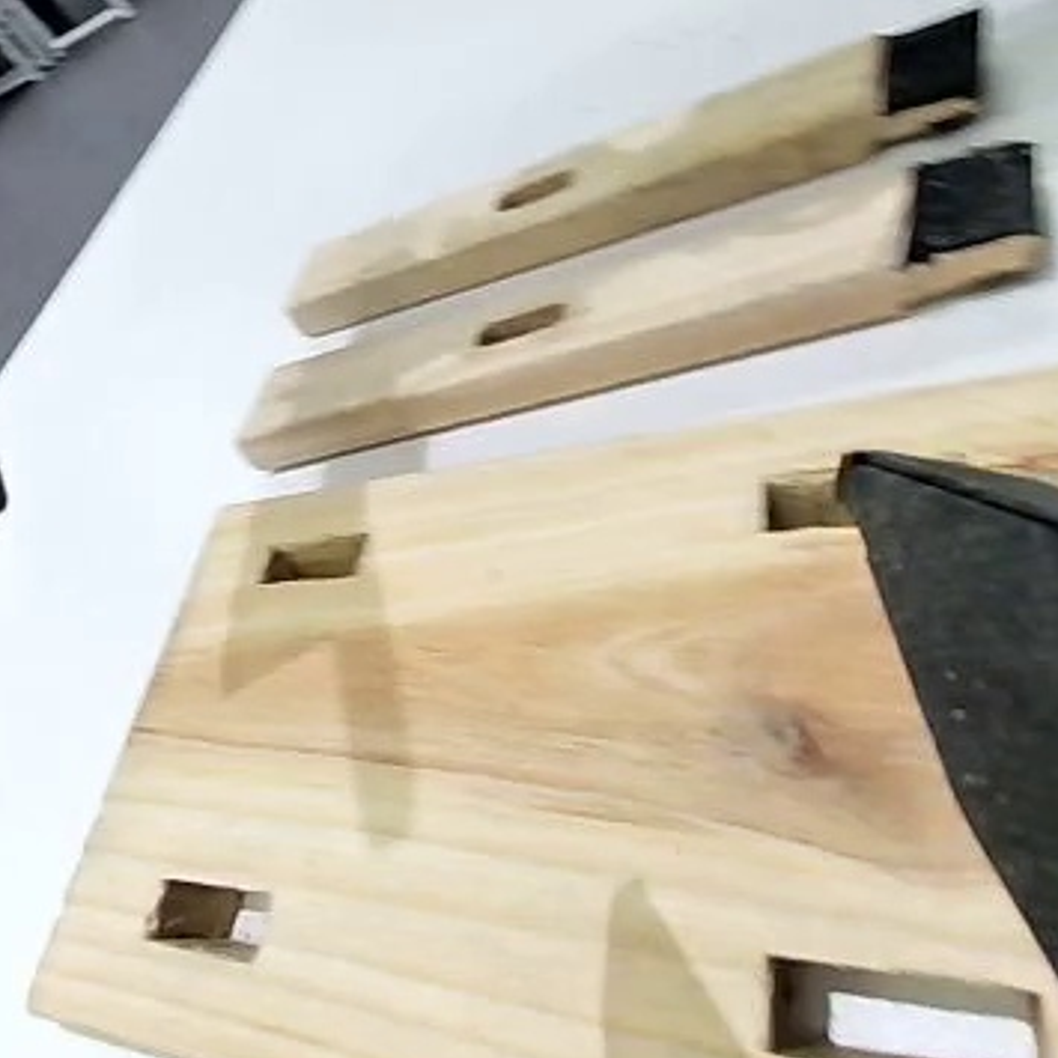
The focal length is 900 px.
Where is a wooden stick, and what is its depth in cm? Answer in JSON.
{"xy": [889, 245], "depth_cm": 21.3}
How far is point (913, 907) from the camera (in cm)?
13.6
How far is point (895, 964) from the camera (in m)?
0.134
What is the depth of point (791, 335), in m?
0.228
